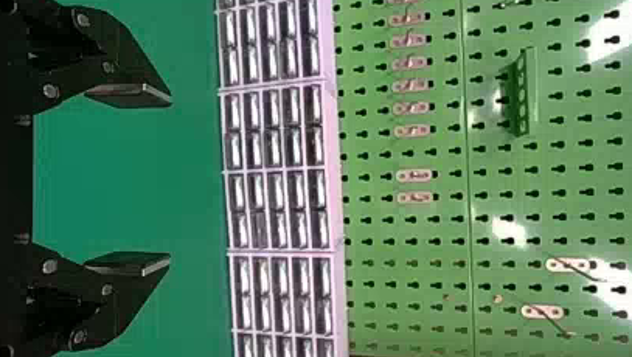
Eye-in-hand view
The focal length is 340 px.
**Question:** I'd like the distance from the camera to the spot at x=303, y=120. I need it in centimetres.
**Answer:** 64.4 cm

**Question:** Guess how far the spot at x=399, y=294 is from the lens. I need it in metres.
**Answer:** 0.769 m

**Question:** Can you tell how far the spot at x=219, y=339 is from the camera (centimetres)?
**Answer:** 65.3 cm

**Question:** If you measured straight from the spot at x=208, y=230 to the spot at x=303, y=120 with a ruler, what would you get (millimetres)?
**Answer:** 277 mm

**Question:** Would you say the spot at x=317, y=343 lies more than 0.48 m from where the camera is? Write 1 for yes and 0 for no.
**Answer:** 1

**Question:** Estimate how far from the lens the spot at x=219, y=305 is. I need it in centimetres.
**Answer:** 66.0 cm

